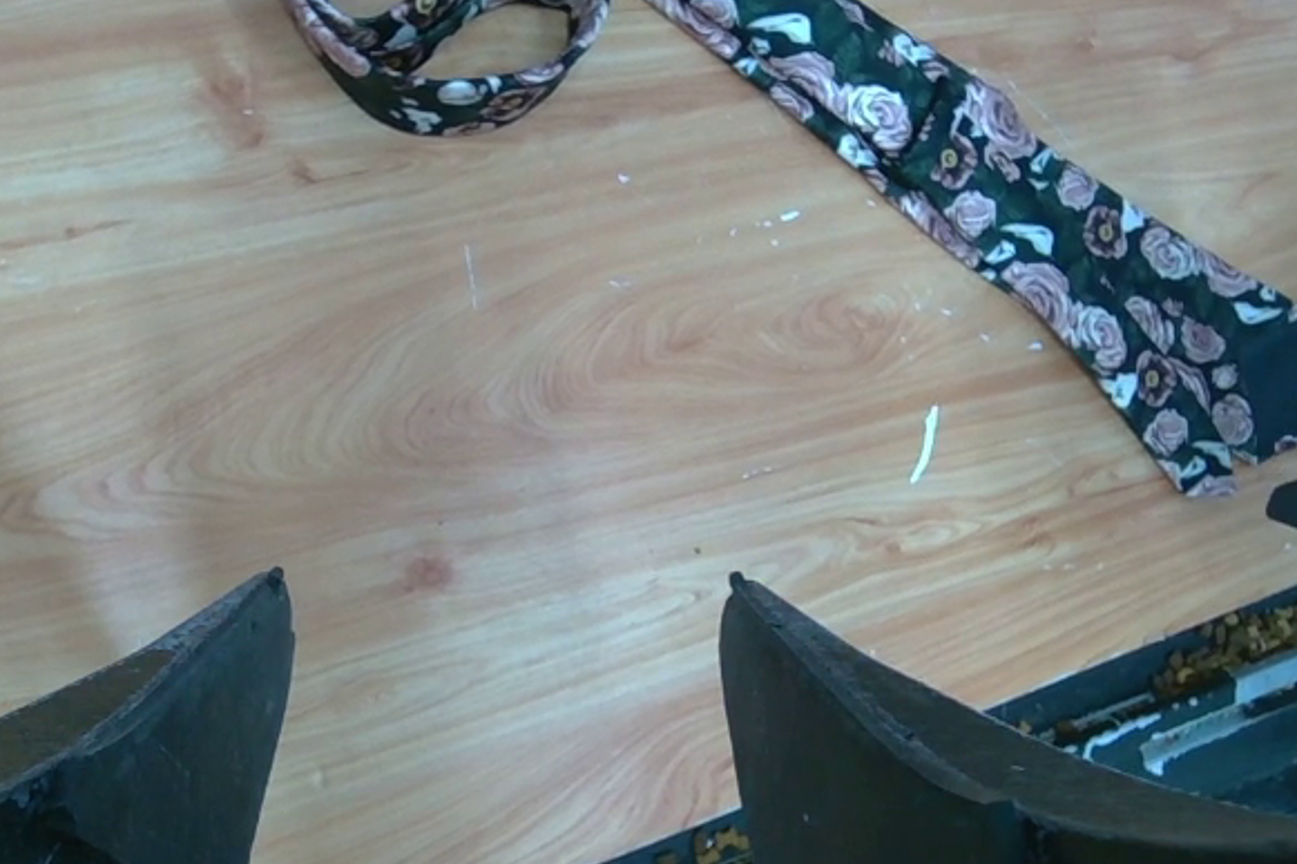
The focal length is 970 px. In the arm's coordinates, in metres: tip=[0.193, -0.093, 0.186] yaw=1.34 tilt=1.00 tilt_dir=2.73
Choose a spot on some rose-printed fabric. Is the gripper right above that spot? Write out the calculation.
Rose-printed fabric: pixel (1190, 338)
Where the gripper would land: (364, 576)
Gap right in the picture: about 0.360 m
Gap up in the picture: about 0.105 m
Picture right, in the arm's axes = (cos(yaw), sin(yaw)) = (cos(1.34), sin(1.34)) = (0.229, 0.973)
Picture up, in the arm's axes = (-sin(yaw), cos(yaw)) = (-0.973, 0.229)
Move = gap right * picture right + gap up * picture up = 0.360 * (0.229, 0.973) + 0.105 * (-0.973, 0.229) = (-0.020, 0.374) m
Goal = tip + move = (0.193, -0.093) + (-0.020, 0.374) = (0.173, 0.281) m
Distance to move = sqrt((-0.020)^2 + 0.374^2) = 0.375 m
Lined up (within 0.02 m)? 0.375 >= 0.02, so no
